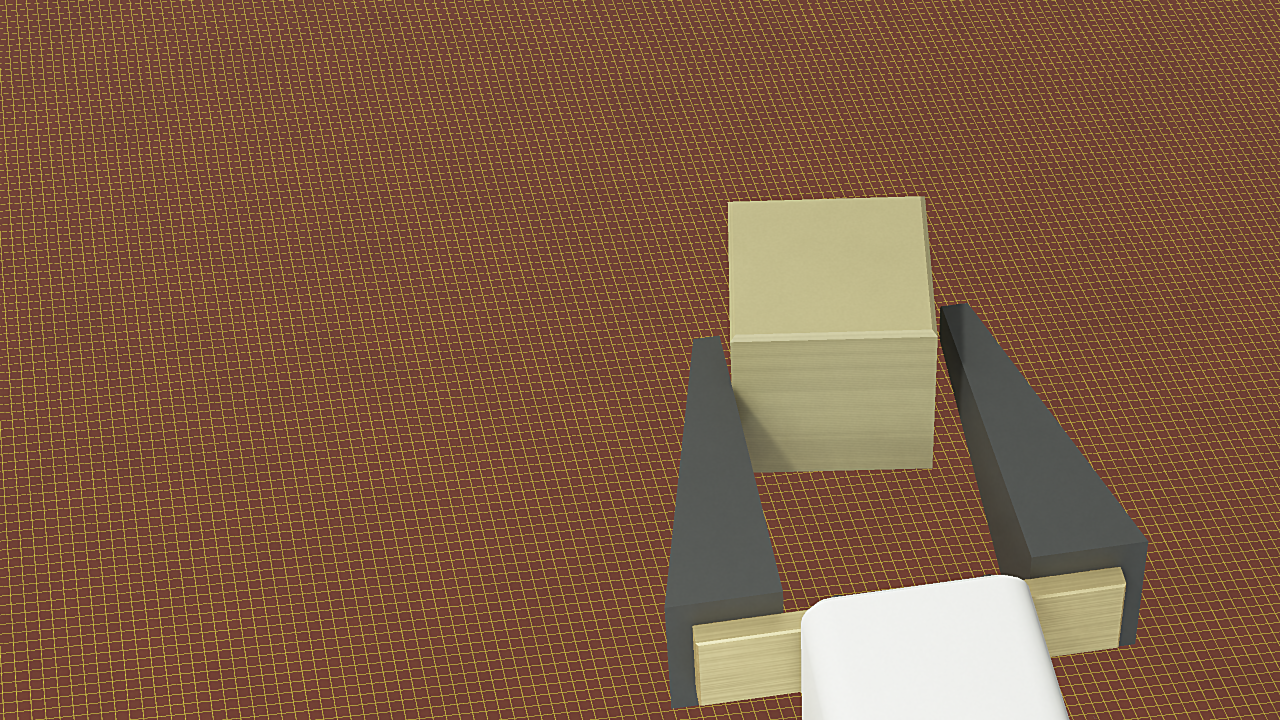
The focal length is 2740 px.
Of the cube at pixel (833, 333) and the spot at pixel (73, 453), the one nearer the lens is the cube at pixel (833, 333).
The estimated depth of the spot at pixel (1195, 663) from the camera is 6 feet.
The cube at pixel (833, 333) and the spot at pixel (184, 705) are 4 feet apart.
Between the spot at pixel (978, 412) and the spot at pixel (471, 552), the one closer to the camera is the spot at pixel (978, 412).
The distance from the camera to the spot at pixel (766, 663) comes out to 2 feet.
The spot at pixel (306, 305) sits 7 feet from the camera.
